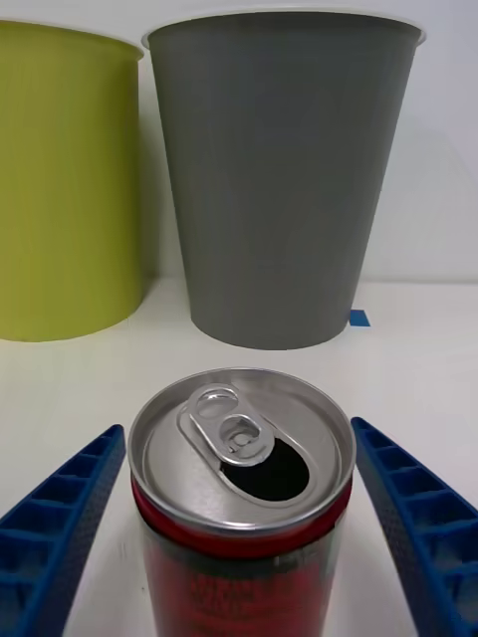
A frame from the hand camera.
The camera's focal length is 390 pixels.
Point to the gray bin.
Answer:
(x=284, y=178)
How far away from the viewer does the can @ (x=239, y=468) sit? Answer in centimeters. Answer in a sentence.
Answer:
I'd say 8.6 cm.
